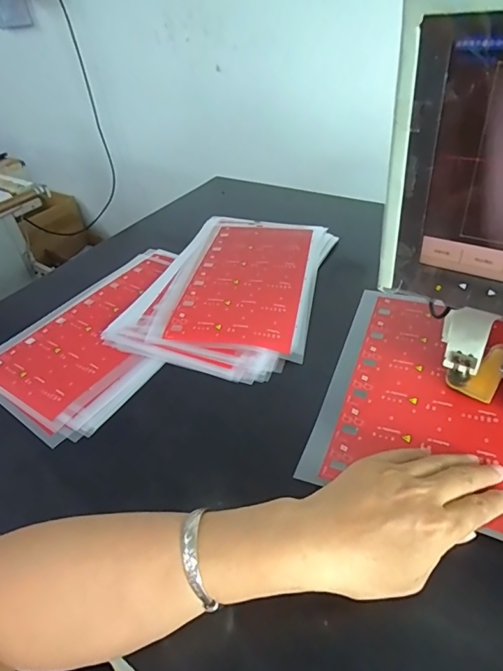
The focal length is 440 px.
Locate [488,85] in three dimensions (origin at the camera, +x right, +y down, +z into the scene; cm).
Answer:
(11.6, -12.2, 21.3)

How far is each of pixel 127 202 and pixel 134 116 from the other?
28.0 centimetres

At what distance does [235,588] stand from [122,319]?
34.0 centimetres

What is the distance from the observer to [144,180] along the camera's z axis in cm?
154.2

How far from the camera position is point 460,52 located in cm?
21.2

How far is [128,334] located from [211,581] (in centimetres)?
30.1

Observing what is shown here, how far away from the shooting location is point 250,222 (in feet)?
2.232

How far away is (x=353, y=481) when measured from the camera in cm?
29.8

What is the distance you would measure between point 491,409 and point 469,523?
0.138 meters

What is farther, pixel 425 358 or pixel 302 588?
pixel 425 358

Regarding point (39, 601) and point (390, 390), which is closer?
point (39, 601)

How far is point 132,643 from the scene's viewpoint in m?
0.260

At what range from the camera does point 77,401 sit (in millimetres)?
437

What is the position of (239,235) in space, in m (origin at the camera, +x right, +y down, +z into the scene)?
(-0.017, -0.147, 0.642)

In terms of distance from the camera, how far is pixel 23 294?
58.2 cm

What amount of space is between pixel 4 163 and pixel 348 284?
1142mm

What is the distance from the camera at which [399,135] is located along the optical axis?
24.6cm

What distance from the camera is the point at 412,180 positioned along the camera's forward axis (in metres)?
0.258

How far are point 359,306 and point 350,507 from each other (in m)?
0.287

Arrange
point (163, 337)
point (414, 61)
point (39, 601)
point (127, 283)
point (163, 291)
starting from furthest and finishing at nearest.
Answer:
point (127, 283) → point (163, 291) → point (163, 337) → point (39, 601) → point (414, 61)

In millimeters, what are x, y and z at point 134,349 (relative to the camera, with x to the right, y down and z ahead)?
(-130, 15, 485)

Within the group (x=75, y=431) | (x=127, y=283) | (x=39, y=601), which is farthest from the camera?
(x=127, y=283)

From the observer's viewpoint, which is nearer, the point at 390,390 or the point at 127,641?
the point at 127,641
